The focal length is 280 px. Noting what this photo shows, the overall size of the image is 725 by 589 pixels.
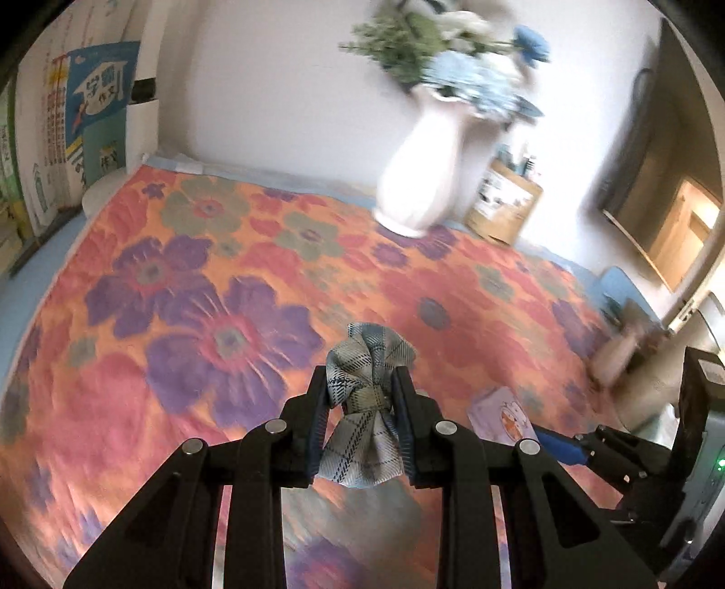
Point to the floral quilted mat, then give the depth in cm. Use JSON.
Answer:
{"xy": [181, 281], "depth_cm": 17.7}

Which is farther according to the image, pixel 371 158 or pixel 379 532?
pixel 371 158

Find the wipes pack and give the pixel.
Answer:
[498, 415]

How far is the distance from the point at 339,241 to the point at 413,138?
0.137 meters

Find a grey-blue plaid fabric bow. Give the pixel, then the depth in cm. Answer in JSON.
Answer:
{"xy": [364, 407], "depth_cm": 10.3}

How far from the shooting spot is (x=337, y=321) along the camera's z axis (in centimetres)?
19.9

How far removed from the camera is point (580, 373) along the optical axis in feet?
0.808

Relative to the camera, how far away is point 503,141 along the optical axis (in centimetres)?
34.6

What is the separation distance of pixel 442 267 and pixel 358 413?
22.7 centimetres

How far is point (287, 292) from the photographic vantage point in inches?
7.96

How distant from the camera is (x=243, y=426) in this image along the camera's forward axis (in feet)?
0.419

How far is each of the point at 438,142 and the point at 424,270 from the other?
0.447 ft

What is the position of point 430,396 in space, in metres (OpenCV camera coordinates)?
(0.048, 0.063, 0.177)

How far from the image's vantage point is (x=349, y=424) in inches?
3.90

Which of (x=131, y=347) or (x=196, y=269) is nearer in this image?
(x=131, y=347)

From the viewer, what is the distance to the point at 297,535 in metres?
0.096

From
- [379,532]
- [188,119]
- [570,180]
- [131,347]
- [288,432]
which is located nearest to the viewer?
[288,432]

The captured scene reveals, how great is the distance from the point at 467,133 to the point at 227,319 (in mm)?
401

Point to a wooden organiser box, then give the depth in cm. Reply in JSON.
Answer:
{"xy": [503, 209], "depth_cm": 35.1}

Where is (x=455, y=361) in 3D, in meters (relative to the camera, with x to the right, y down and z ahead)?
(0.075, 0.046, 0.206)

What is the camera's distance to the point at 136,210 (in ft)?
0.649
